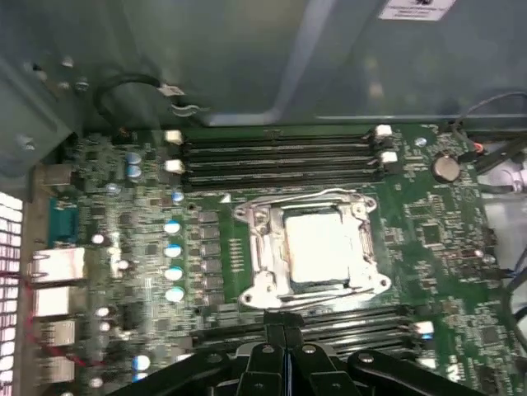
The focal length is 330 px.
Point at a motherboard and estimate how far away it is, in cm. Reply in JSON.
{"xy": [189, 231], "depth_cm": 21.6}
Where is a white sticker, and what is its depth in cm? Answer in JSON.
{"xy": [426, 14], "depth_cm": 15.0}
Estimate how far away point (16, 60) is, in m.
0.12
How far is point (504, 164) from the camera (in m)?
0.29
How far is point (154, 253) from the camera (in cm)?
20.9
